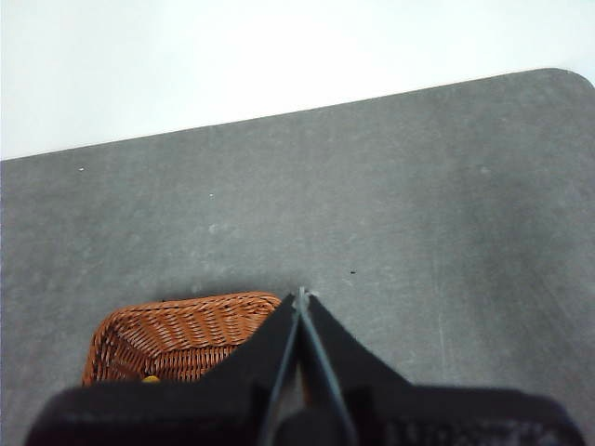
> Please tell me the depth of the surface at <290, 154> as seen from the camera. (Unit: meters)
0.591 m
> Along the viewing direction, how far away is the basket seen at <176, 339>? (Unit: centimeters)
43.2 cm
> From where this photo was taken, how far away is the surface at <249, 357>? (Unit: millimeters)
87 mm
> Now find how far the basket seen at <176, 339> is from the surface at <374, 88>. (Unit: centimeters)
43.4 cm
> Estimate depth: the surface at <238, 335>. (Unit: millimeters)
435 mm
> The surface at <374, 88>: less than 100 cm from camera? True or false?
True
